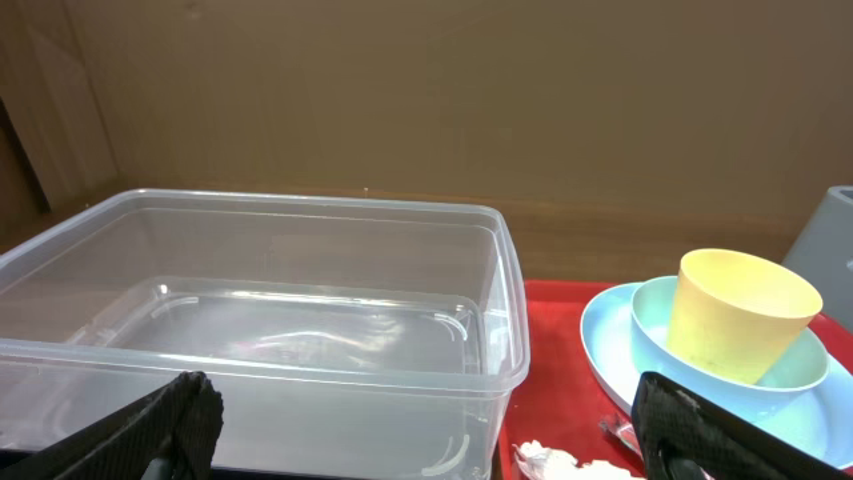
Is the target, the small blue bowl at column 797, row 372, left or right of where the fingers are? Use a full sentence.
With the gripper as reference, the small blue bowl at column 797, row 372 sits to the right.
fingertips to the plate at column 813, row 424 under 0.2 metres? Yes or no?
No
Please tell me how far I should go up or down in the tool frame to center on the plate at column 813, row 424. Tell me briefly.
You'd move 16.1 centimetres down.
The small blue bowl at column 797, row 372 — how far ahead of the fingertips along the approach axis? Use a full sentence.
Projected onto the approach axis, the distance from the fingertips to the small blue bowl at column 797, row 372 comes to 14.1 centimetres.
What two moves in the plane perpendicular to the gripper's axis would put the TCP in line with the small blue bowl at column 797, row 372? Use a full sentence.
The gripper should go 24.0 centimetres to the right and 12.6 centimetres down.
